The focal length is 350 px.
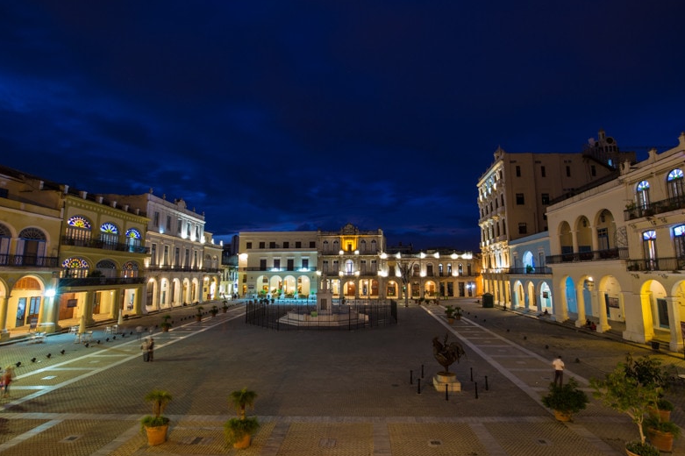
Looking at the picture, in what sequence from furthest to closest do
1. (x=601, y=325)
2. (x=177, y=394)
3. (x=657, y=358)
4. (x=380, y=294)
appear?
(x=380, y=294) > (x=601, y=325) > (x=657, y=358) > (x=177, y=394)

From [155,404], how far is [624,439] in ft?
44.9

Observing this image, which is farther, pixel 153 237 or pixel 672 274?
pixel 153 237

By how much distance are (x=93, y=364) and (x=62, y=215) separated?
55.5ft

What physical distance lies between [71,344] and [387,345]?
2140 cm

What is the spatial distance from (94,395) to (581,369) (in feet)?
72.0

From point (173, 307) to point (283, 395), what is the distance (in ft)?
124

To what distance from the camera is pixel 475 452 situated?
31.0 ft

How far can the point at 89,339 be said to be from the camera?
81.6ft

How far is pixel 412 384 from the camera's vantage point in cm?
1505

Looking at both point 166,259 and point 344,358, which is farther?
point 166,259

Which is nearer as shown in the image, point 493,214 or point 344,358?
point 344,358

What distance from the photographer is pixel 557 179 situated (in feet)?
144

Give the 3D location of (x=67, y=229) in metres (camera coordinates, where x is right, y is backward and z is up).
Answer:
(-23.26, -29.67, -0.13)

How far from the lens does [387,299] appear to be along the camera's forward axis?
2344 inches

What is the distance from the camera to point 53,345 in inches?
920

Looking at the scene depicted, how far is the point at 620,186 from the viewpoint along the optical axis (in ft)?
79.2

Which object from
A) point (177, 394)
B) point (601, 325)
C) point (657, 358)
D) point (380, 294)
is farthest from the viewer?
point (380, 294)

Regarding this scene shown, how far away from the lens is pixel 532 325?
3084 centimetres

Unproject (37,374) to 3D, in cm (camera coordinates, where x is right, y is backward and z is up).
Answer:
(-1462, -1679, -706)

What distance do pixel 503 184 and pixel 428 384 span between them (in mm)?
35939

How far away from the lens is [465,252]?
62171 mm

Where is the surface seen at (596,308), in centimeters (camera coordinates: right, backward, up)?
(2293, -3111, -725)
